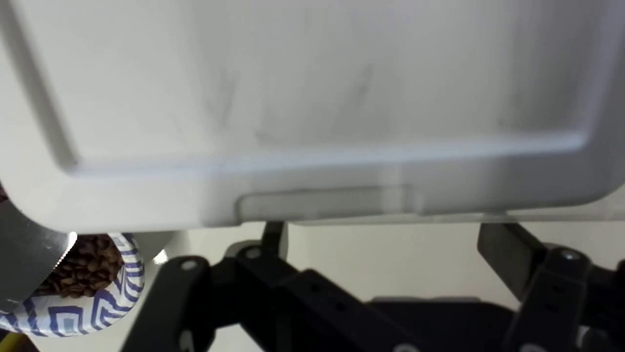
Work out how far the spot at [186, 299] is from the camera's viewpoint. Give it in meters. 0.092 m.
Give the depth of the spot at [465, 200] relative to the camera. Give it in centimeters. About 11.4 cm from the camera.
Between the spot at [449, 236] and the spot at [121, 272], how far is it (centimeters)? Around 25.8 cm.
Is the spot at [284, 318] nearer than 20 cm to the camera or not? yep
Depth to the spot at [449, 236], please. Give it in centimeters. 29.2 cm, roughly.
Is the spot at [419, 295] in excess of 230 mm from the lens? yep
